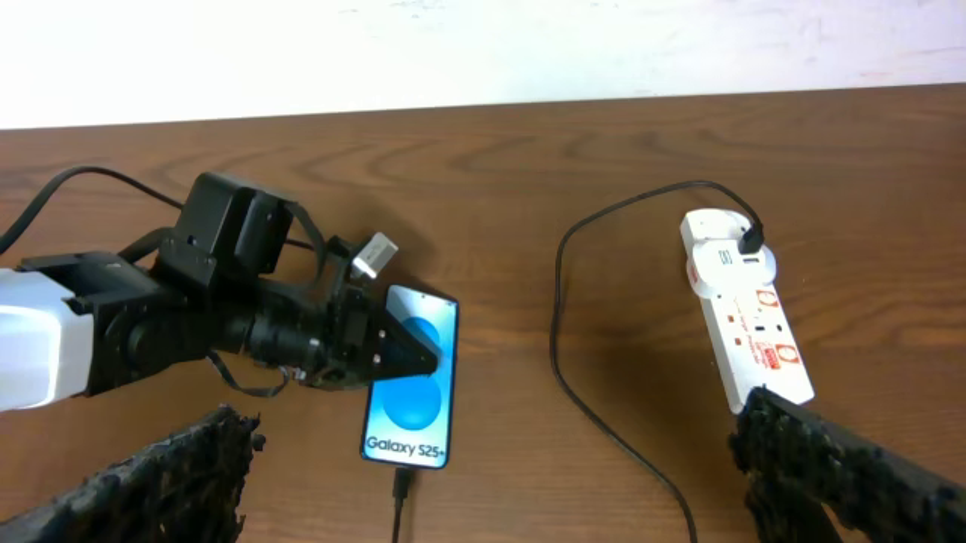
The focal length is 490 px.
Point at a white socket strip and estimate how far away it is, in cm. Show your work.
Location: (743, 319)
Endpoints: (706, 319), (780, 297)
Size in the image = √((780 − 706)² + (319 − 297)²) = 77 px
Actual size ≈ 6.9 cm
Distance = focal length × actual size / size in the image = 490 × 6.9 / 77 = 43.9 cm
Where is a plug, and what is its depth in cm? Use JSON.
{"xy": [750, 237], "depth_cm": 42.2}
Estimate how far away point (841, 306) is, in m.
0.460
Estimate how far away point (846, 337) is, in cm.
44.4
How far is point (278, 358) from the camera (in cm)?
36.3
